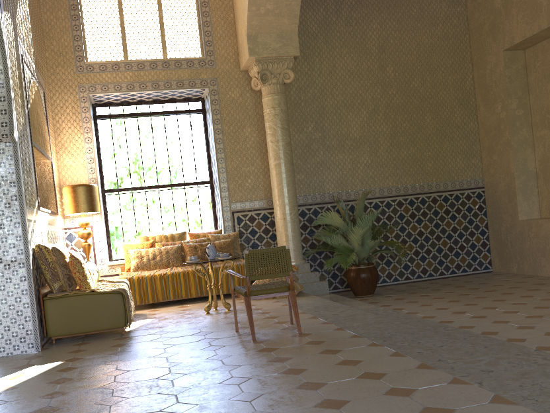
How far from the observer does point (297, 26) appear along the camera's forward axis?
13665 millimetres

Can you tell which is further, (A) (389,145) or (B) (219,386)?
(A) (389,145)

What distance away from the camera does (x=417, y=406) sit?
14.5 ft

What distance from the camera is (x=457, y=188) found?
15.7 meters

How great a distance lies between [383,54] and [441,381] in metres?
11.8

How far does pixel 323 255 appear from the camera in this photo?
48.5ft

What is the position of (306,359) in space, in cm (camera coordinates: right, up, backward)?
(34, -167, -632)

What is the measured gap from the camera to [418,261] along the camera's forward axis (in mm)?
15360

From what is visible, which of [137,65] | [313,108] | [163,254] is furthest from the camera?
[313,108]

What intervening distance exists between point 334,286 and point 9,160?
8.70 meters

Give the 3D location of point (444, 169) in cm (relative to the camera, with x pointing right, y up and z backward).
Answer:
(449, 98, -1568)

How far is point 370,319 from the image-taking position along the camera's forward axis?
333 inches

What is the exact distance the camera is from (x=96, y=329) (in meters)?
9.02

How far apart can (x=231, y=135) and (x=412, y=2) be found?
6027 mm

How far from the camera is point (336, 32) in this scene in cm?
1519

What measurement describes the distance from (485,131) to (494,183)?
1.41 m

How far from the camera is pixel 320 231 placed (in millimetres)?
13937

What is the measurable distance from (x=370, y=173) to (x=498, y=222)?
3.61m

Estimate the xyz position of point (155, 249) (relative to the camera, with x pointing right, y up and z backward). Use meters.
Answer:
(-2.70, -0.97, -13.16)

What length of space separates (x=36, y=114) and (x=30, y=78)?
64cm

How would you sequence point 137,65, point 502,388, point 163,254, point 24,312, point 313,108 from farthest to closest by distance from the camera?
point 313,108 → point 137,65 → point 163,254 → point 24,312 → point 502,388

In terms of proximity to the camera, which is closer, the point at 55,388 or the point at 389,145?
the point at 55,388
